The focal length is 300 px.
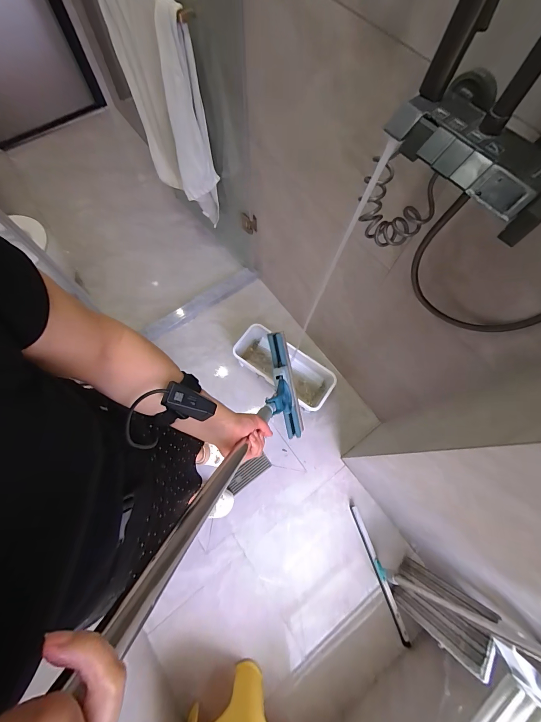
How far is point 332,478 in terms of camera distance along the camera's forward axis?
1.369 metres

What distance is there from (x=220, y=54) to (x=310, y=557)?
1719 mm

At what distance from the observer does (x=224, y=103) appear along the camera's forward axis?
2.937ft

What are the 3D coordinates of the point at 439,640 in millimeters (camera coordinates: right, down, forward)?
(496, 811, 963)

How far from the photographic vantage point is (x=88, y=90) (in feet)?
5.786

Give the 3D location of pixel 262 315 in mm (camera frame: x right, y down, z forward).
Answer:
(-46, -252, 1585)

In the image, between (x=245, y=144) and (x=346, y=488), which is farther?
(x=346, y=488)

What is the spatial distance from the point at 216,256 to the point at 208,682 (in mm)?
1856

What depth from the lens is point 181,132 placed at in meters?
0.986

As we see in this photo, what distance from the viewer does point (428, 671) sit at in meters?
1.075

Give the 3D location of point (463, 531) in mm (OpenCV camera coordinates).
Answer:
(483, 418, 799)

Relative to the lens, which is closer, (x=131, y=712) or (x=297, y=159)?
(x=297, y=159)

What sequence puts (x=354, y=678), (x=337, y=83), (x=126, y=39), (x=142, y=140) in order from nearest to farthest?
(x=337, y=83) < (x=126, y=39) < (x=354, y=678) < (x=142, y=140)

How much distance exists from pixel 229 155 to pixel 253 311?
718 millimetres

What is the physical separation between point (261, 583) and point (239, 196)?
1.560m

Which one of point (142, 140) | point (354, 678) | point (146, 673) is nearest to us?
point (146, 673)

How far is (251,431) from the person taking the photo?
1.773 feet

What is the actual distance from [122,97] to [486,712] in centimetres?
308.0

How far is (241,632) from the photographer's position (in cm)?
122.7

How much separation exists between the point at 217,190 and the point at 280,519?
1.407 meters

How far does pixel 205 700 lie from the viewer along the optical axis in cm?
115.8

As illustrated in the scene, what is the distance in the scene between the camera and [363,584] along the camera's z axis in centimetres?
135.1

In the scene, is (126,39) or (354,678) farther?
(354,678)
